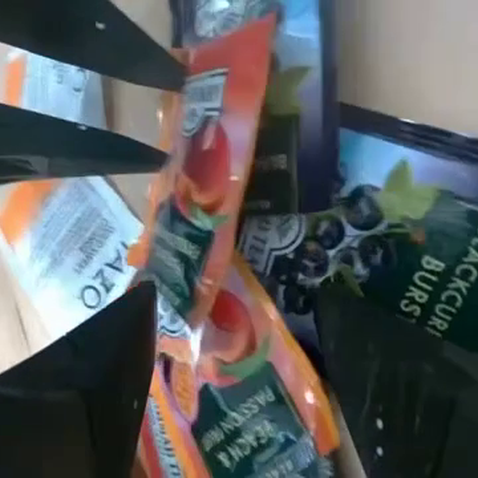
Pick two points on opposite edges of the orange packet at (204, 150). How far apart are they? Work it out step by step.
Real size ≈ 7.9 cm
Edges: (169, 301), (232, 33)
Apparent size = √((232 - 169)² + (301 - 33)²) = 275 px
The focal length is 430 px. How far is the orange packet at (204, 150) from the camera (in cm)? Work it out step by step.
Depth = focal length × real size / apparent size = 430 × 7.9 / 275 = 12.4 cm
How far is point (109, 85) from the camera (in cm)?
16.6
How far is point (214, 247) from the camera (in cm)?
11.9
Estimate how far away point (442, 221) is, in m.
0.091
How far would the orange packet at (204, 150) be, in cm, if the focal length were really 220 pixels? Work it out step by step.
Depth = focal length × real size / apparent size = 220 × 7.9 / 275 = 6.3 cm
